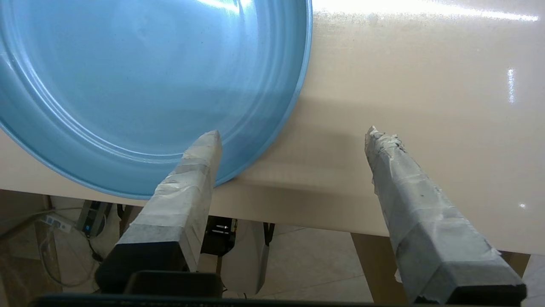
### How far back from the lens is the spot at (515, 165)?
18.6 cm

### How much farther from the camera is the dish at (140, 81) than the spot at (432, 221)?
10.1 cm

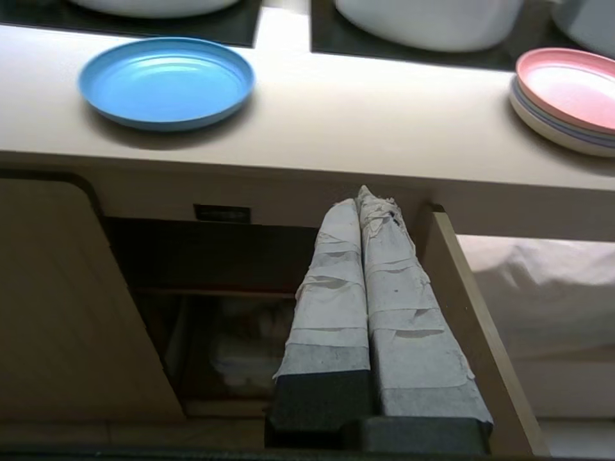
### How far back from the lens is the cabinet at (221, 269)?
86.7 cm

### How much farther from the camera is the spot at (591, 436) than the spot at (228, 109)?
75.0 cm

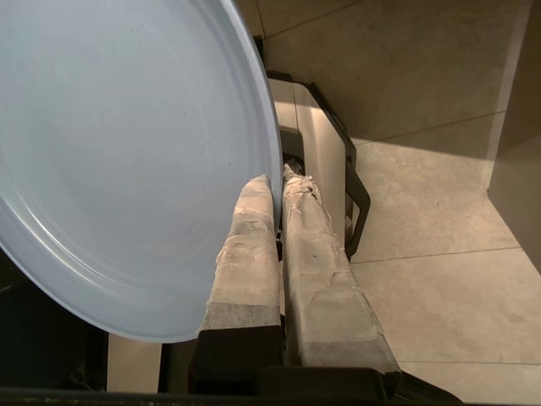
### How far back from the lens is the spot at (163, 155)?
17.0 cm

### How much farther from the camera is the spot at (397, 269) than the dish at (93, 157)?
87.6 cm

